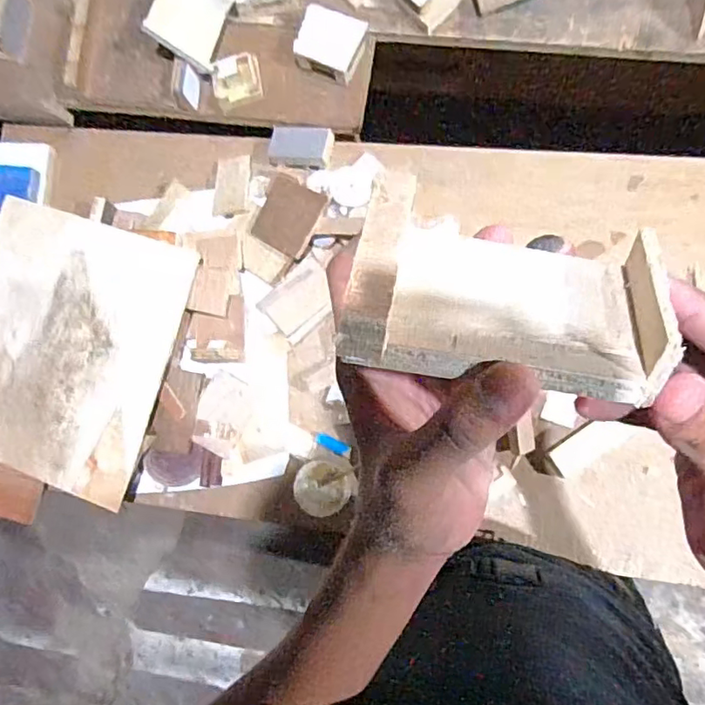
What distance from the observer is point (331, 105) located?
79.7 centimetres

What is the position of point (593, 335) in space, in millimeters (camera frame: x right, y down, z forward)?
(82, -4, 189)

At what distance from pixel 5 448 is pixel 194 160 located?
1.539 feet

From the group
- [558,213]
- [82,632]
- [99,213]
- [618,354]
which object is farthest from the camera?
[82,632]

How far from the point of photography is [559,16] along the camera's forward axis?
762mm

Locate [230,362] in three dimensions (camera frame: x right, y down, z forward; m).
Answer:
(-0.161, 0.021, 0.772)

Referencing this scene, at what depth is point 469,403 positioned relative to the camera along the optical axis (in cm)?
18.0

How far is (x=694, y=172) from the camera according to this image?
2.347 feet

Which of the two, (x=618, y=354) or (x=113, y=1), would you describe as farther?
(x=113, y=1)

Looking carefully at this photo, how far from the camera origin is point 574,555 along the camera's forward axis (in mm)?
648

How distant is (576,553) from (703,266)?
38.1 centimetres

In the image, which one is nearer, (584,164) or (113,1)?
(584,164)

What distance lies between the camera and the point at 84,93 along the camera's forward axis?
0.867 meters

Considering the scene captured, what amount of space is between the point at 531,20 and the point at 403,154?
218mm

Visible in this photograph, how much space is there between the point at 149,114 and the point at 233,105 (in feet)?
0.420

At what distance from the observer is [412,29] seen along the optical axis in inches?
31.88

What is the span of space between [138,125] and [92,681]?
1.402m

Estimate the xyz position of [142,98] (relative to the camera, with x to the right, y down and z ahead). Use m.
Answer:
(-0.284, -0.335, 0.861)

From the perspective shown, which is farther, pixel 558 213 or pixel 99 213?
pixel 99 213

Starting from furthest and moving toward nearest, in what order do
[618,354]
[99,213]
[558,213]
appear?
[99,213] > [558,213] > [618,354]

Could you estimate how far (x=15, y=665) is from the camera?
1504 millimetres

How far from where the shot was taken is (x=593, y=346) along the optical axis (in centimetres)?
18.5

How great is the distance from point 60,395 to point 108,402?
0.218ft
